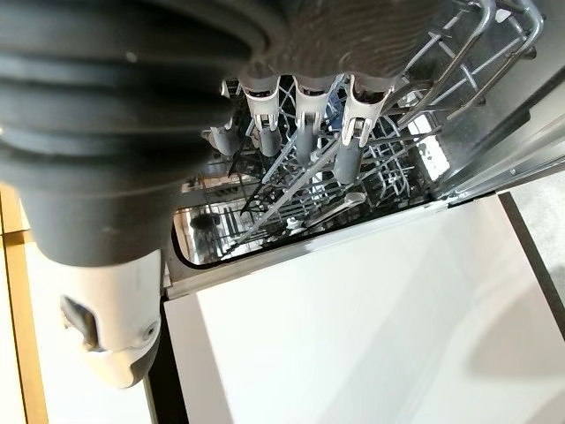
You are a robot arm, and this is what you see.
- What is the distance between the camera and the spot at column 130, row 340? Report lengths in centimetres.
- About 8.8 cm
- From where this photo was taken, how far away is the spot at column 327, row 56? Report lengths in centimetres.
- About 7.7 cm
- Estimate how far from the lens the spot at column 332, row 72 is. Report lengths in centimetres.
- About 8.4 cm
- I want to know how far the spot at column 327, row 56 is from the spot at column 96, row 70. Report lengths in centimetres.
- About 5.9 cm
